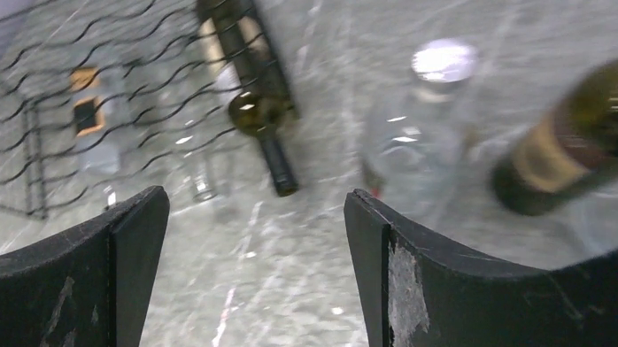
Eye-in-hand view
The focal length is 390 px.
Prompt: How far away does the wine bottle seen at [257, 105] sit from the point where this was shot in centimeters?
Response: It's roughly 43.9 centimeters from the lens.

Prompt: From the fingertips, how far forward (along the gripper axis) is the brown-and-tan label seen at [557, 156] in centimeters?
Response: Approximately 10.3 centimeters.

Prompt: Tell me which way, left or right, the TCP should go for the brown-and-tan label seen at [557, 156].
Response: Should be right.

